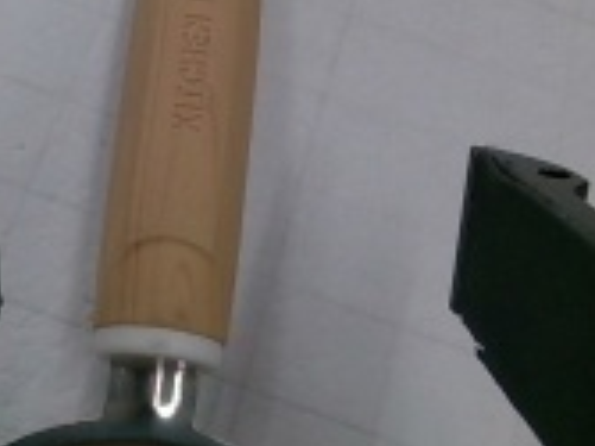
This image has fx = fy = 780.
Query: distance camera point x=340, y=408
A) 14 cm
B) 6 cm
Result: A
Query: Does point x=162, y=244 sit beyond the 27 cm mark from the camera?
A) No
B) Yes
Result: A
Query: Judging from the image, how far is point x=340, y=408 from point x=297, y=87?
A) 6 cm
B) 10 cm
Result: A
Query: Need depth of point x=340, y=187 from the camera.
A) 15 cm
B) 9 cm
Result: A
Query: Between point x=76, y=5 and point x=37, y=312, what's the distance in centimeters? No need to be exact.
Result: 6 cm
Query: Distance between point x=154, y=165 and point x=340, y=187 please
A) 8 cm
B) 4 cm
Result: B
